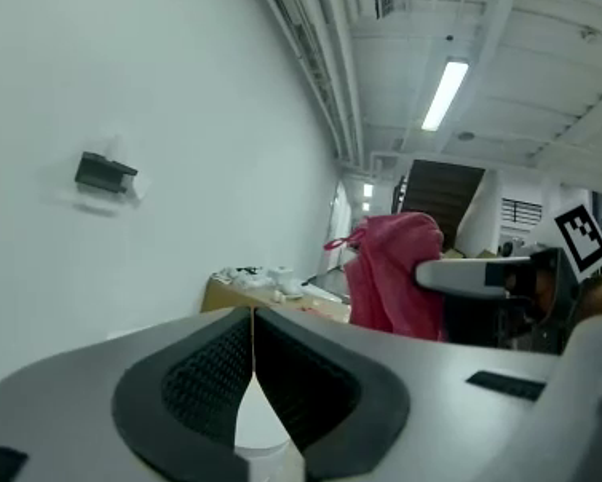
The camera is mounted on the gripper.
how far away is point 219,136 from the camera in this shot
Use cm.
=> 110.9 centimetres, roughly.
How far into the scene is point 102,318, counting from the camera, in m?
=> I'd say 0.730 metres.
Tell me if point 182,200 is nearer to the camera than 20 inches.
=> No.
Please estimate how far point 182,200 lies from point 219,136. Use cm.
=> They're about 39.8 centimetres apart.
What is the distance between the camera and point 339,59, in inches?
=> 67.4 inches or so.
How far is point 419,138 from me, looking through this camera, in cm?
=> Looks like 321.5 centimetres.
